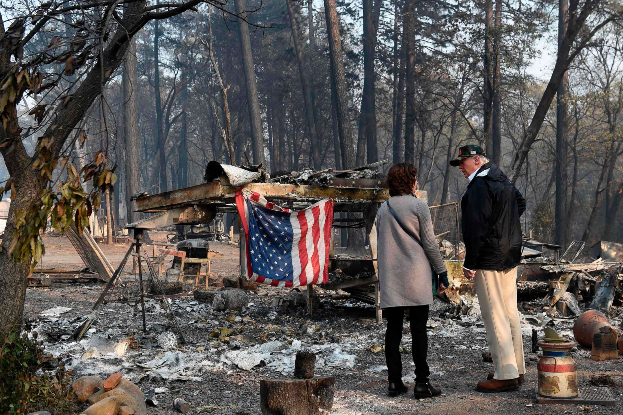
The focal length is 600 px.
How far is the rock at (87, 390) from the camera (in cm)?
519.9
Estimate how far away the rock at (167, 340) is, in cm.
798.4
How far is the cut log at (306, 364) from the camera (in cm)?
518.8
